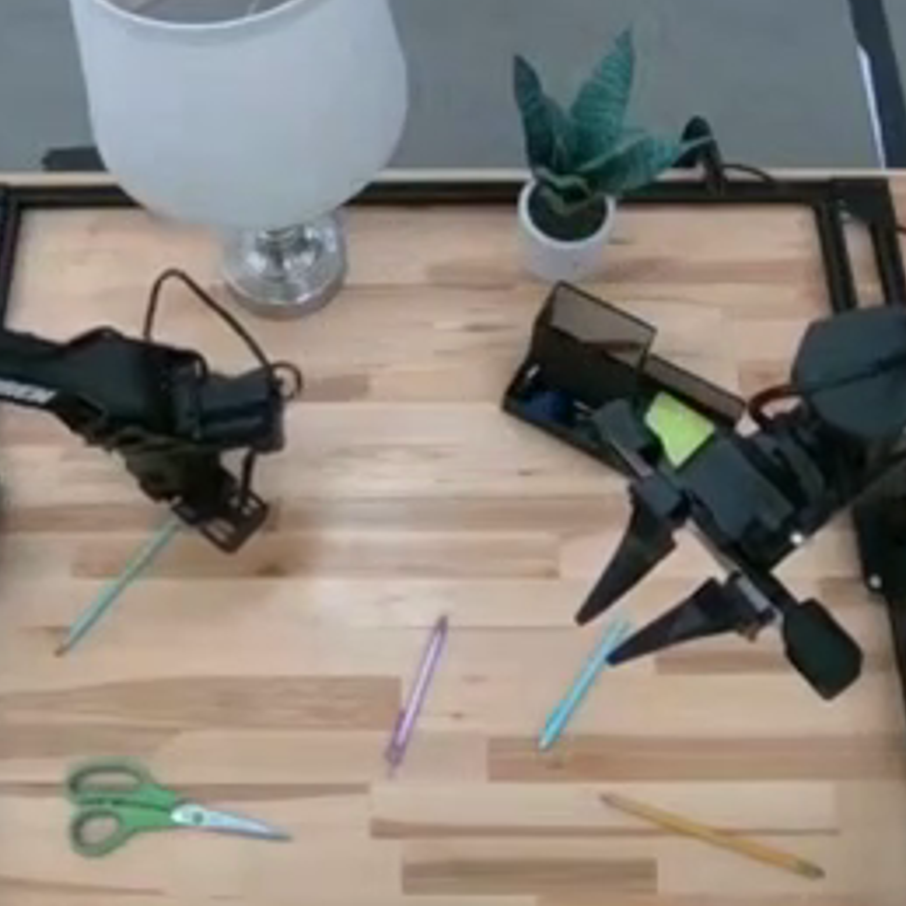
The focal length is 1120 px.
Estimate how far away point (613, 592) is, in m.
0.602
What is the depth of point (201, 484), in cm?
96.8
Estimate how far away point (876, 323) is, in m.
0.507
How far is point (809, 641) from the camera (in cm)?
53.0
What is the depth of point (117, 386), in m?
0.798
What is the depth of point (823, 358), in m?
0.507
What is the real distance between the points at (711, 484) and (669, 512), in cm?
6.7
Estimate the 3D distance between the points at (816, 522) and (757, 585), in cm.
6.6
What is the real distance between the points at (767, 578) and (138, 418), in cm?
45.1
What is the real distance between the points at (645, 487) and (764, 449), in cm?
6.5
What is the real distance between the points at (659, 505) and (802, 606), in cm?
8.8
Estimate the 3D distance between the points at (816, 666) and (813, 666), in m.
0.002
